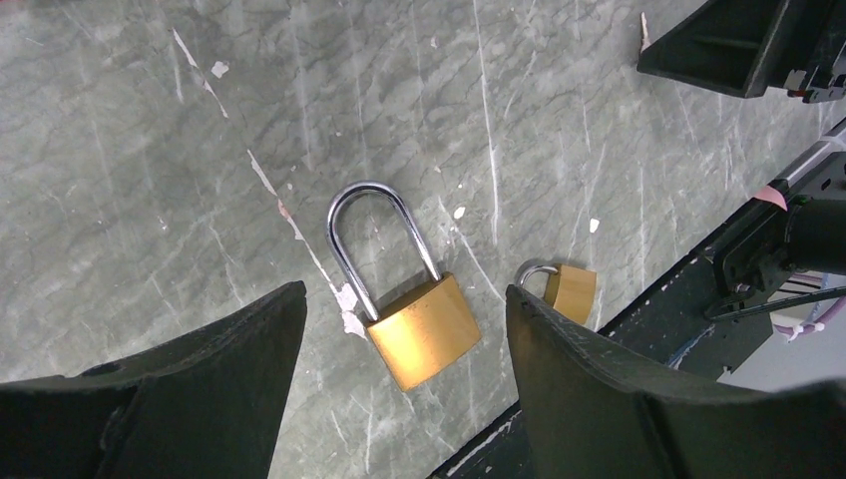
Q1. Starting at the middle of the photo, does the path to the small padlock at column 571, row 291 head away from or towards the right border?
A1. towards

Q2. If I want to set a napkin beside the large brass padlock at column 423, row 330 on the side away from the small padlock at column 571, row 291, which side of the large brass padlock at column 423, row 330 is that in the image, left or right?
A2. left

